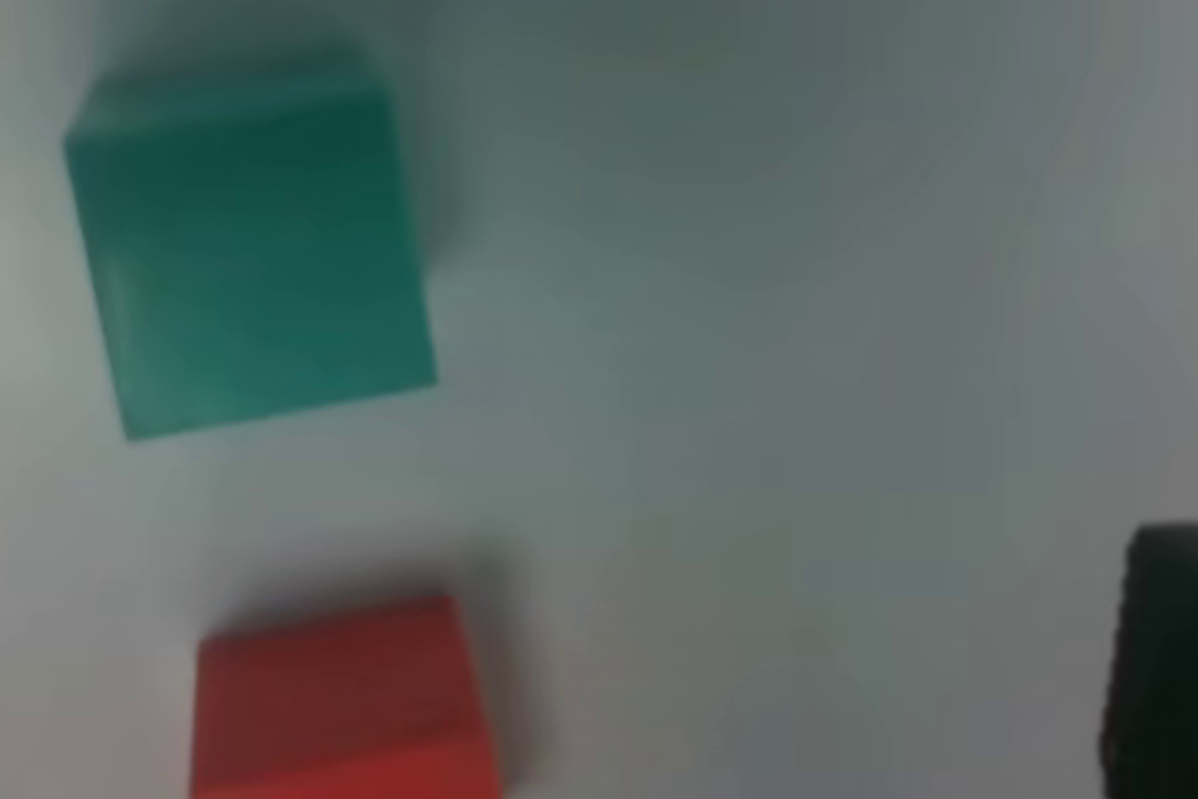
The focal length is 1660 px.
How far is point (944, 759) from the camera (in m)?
0.276
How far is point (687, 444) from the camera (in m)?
0.259
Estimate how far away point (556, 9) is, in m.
0.245
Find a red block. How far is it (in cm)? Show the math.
Location: (343, 742)
Endpoints: (195, 729), (488, 729)
Apparent span = 488 − 195 = 293 px
Physical span ≈ 4.2 cm
Depth = focal length × physical span ÷ apparent span = 1660 × 4.2 ÷ 293 = 23.8 cm
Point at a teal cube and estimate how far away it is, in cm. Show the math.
Location: (244, 223)
Endpoints: (91, 265), (408, 208)
Apparent span = √((408 − 91)² + (265 − 208)²) = 322 px
Physical span ≈ 3.9 cm
Depth = focal length × physical span ÷ apparent span = 1660 × 3.9 ÷ 322 = 20.1 cm
